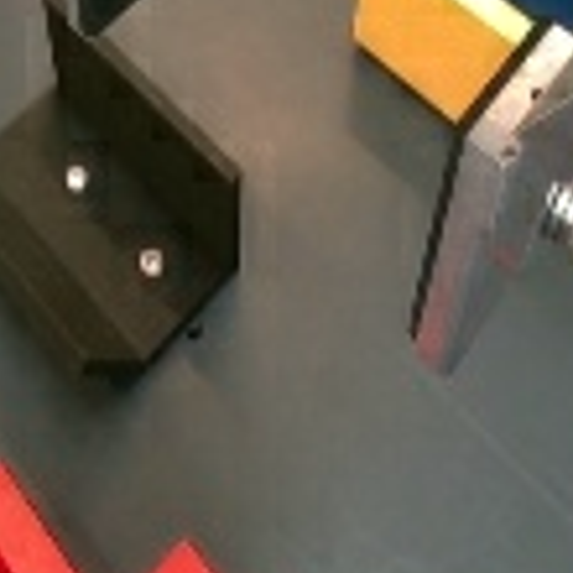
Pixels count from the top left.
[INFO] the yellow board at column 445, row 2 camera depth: 37.2 cm
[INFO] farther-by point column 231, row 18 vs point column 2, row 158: 5.7 cm
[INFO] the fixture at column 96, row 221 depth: 36.1 cm
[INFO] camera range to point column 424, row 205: 38.3 cm
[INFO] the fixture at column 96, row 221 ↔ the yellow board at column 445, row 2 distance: 17.3 cm
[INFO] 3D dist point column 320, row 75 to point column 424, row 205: 7.7 cm
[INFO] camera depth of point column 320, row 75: 41.6 cm
